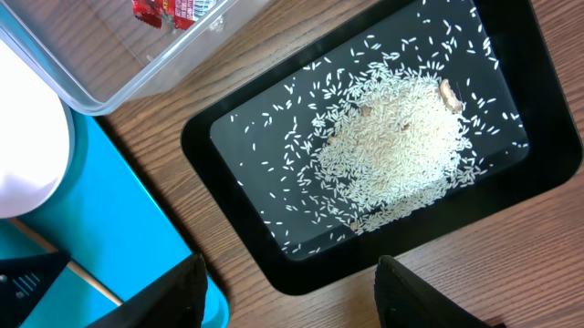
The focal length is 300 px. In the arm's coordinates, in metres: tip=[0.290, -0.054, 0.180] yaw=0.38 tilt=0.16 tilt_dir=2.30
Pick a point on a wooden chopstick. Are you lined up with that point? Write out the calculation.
Wooden chopstick: pixel (31, 233)
Going straight down, the gripper lands at: (302, 145)
Gap right in the image ≈ -0.302 m
Gap up in the image ≈ -0.107 m
Image right, in the arm's axes = (cos(yaw), sin(yaw)) = (cos(0.38), sin(0.38)) = (0.929, 0.371)
Image up, in the arm's axes = (-sin(yaw), cos(yaw)) = (-0.371, 0.929)
Move = gap right · image right + gap up · image up = -0.302 · (0.929, 0.371) + (-0.107) · (-0.371, 0.929) = (-0.241, -0.211) m
Target = tip + move = (0.290, -0.054) + (-0.241, -0.211) = (0.049, -0.265) m
Distance to move = √((-0.241)² + (-0.211)²) = 0.320 m
Lined up (within 0.02 m)? 0.320 ≥ 0.02, so no
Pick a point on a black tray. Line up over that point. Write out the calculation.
Black tray: pixel (546, 165)
Going straight down, the gripper lands at: (302, 145)
Gap right in the image ≈ 0.210 m
Gap up in the image ≈ -0.012 m
Image right, in the arm's axes = (cos(yaw), sin(yaw)) = (cos(0.38), sin(0.38)) = (0.929, 0.371)
Image up, in the arm's axes = (-sin(yaw), cos(yaw)) = (-0.371, 0.929)
Move = gap right · image right + gap up · image up = 0.210 · (0.929, 0.371) + (-0.012) · (-0.371, 0.929) = (0.200, 0.067) m
Target = tip + move = (0.290, -0.054) + (0.200, 0.067) = (0.490, 0.013) m
Distance to move = √(0.200² + 0.067²) = 0.211 m
Lined up to begin with (within 0.02 m)? 0.211 ≥ 0.02, so no
